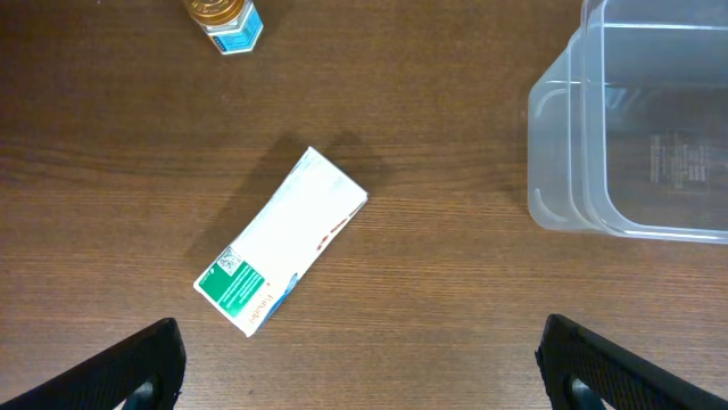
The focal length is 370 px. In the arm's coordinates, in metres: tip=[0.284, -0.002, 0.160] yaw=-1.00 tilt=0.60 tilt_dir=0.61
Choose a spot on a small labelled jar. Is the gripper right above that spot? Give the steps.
Small labelled jar: at (225, 17)
Where the gripper would land: (368, 288)
Offset right in the picture ≈ -0.099 m
Offset up in the picture ≈ 0.181 m
Picture right, in the arm's axes = (cos(yaw), sin(yaw)) = (cos(-1.00), sin(-1.00)) = (0.540, -0.841)
Picture up, in the arm's axes = (-sin(yaw), cos(yaw)) = (0.841, 0.540)
Move = offset right · picture right + offset up · picture up = -0.099 · (0.540, -0.841) + 0.181 · (0.841, 0.540) = (0.099, 0.181) m
Target = tip + move = (0.284, -0.002) + (0.099, 0.181) = (0.383, 0.179) m
Distance to move = √(0.099² + 0.181²) = 0.206 m
Lined up (within 0.02 m)? 0.206 ≥ 0.02, so no
